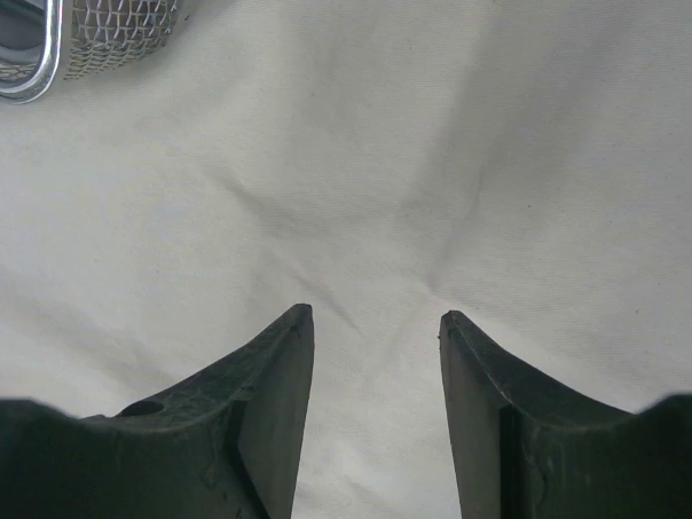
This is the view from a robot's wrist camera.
From the camera's point of view, which is nearer: point (344, 319) or point (177, 367)?
=> point (344, 319)
From the camera's point of view, which is nearer: point (451, 112) or point (431, 493)?
=> point (451, 112)
From the camera's point of view, which is nearer: point (639, 434) or point (655, 361)?
=> point (639, 434)
For this image, determine the depth of point (590, 164). Give it in centimeters.
=> 17.3 centimetres
Checking: how far is point (590, 164) from point (431, 493) (centimeters)?
=> 19.2 centimetres
